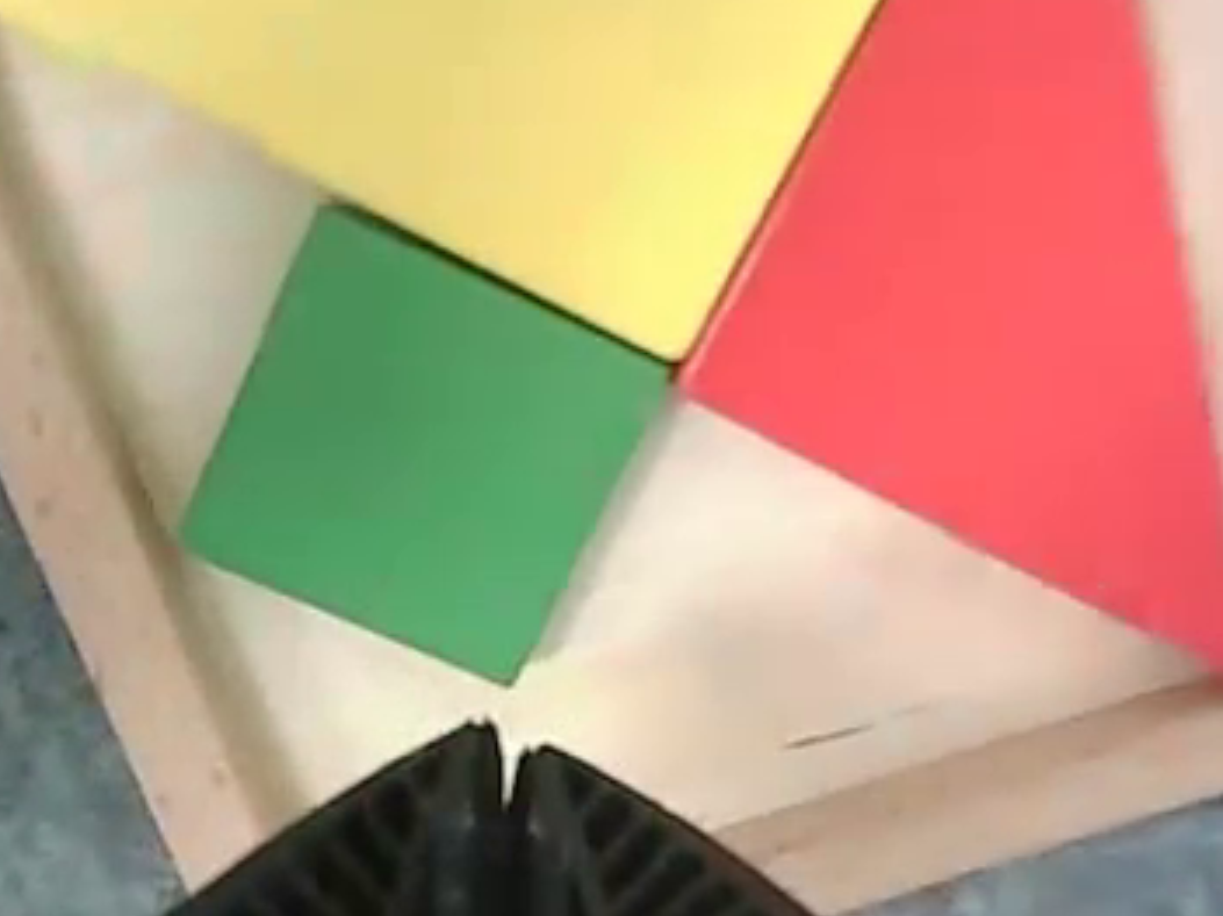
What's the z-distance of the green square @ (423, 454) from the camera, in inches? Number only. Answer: 5.8
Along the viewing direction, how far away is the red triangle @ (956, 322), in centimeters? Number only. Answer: 14.9
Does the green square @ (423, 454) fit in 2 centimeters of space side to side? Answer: no
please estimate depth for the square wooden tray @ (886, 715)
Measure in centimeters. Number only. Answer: 16.7
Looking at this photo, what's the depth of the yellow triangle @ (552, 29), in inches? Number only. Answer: 5.4
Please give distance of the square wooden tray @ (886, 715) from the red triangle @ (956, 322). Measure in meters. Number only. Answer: 0.044
